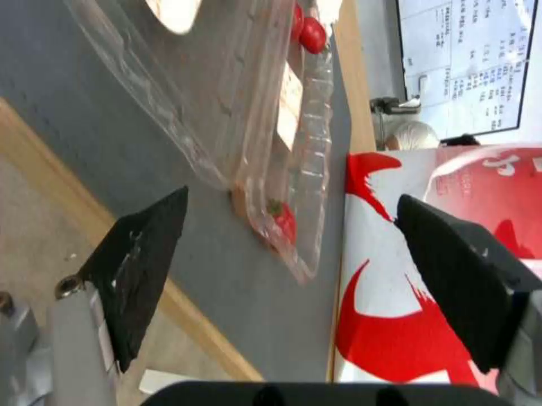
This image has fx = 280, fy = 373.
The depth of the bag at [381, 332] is 11.9 inches.
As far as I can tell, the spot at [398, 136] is 78.6 inches from the camera.
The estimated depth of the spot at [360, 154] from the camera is 17.2 inches.
